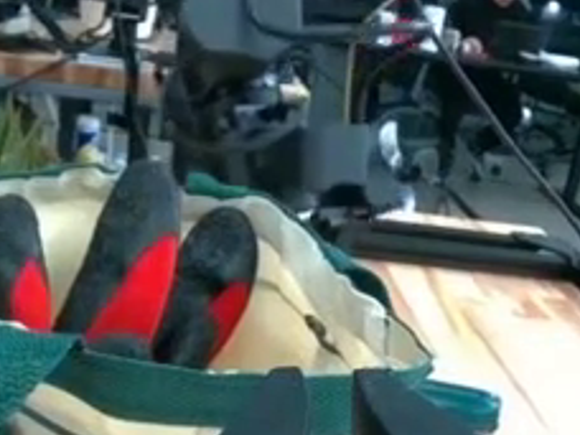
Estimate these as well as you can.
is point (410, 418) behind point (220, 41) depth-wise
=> No
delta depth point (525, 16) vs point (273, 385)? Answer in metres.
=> 4.32 m
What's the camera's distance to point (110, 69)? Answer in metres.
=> 1.73 m
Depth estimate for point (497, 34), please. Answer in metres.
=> 4.16 m
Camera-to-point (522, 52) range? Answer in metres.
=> 4.20 m
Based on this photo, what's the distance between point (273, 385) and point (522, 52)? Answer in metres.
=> 4.34 m
